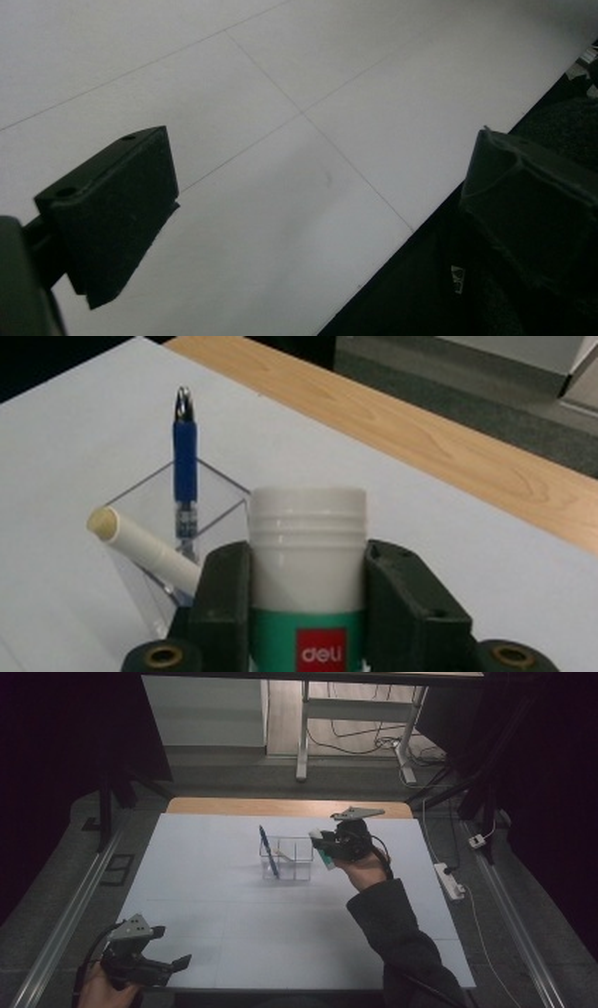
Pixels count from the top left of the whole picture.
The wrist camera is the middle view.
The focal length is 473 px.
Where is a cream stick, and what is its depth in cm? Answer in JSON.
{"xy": [142, 554], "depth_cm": 18.1}
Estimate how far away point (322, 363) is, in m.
1.41
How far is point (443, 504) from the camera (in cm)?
34.3
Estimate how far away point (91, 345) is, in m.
0.95
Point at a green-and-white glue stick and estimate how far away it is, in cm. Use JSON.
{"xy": [306, 653], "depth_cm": 8.3}
